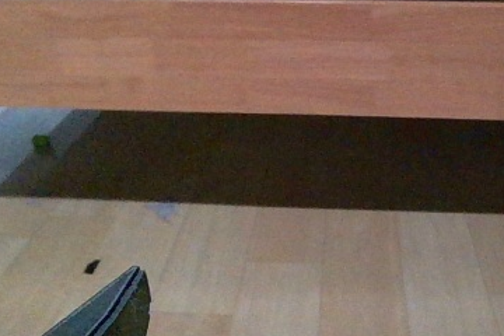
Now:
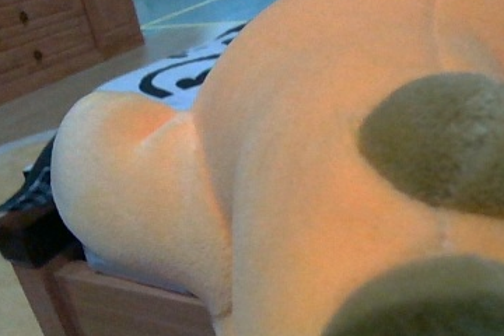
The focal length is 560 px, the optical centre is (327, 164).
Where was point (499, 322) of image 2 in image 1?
moved
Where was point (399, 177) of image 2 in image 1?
moved
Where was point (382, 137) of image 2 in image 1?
moved
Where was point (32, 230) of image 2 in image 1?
out of view
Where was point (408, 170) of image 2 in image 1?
moved
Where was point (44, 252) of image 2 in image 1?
out of view
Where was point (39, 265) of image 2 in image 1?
out of view
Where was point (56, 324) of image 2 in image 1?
out of view
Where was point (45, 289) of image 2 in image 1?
out of view
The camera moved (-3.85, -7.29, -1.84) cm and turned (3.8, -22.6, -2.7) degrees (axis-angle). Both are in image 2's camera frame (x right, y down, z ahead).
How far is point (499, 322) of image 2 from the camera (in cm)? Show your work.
Match in image 1: it moved, so can't triangulate
Depth ≈ 5.5 cm
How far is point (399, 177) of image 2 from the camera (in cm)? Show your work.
Match in image 1: it moved, so can't triangulate
Depth ≈ 6.2 cm
